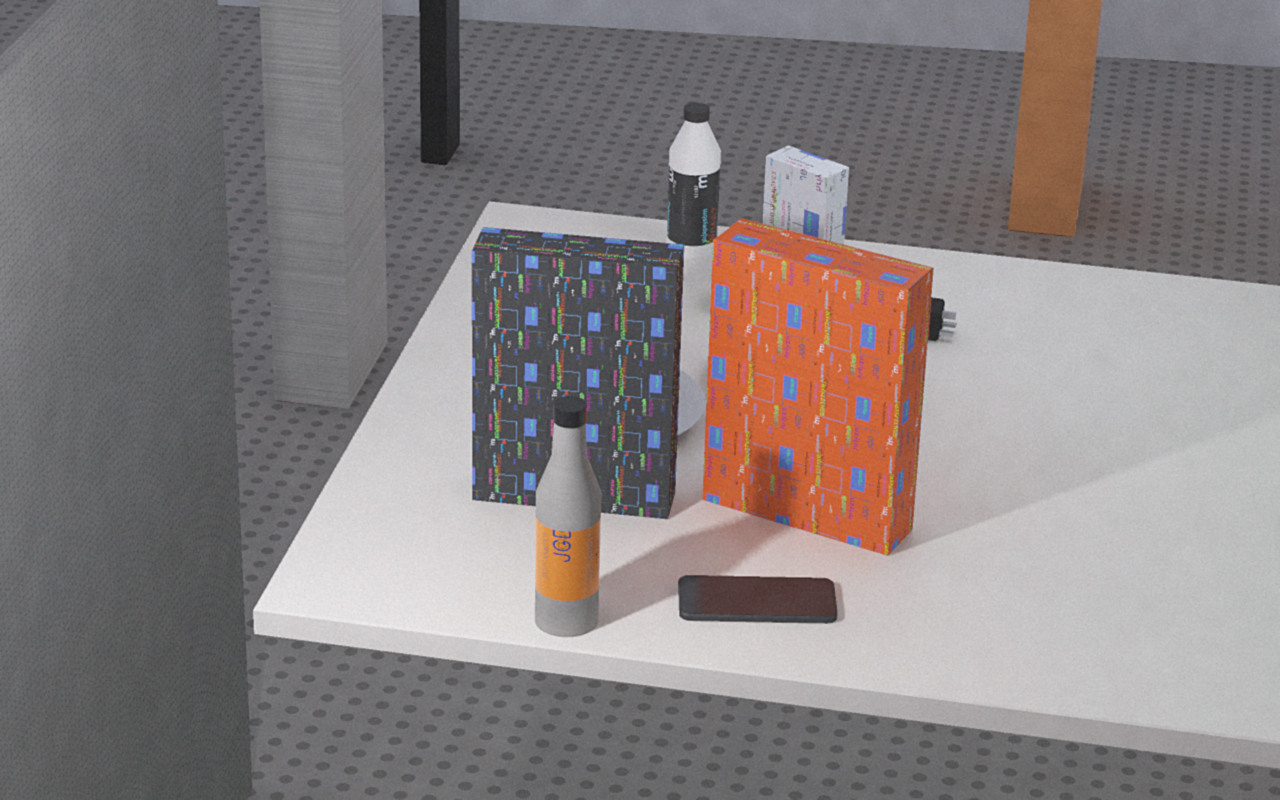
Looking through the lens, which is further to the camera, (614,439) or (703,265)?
(703,265)

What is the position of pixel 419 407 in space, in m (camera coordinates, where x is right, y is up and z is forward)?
(-0.233, -0.008, 3.175)

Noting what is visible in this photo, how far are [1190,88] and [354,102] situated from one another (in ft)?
7.408

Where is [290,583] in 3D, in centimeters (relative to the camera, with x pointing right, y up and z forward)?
(-33.3, -17.5, 286.3)

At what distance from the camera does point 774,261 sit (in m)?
2.857

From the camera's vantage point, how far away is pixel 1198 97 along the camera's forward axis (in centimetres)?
639.6

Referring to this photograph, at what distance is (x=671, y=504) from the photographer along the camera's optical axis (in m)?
3.003

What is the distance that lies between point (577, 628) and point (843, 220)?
75.8 centimetres

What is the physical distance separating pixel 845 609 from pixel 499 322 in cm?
43.3

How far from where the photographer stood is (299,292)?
196.99 inches

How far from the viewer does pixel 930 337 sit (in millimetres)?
3332

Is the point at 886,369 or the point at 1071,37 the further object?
the point at 1071,37

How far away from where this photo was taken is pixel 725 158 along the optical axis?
6.053 meters

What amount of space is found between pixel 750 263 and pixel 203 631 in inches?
48.72

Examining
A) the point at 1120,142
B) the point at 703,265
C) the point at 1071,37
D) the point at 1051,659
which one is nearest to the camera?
the point at 1051,659

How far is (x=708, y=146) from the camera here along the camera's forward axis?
345.3 centimetres

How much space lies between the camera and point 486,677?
4397mm
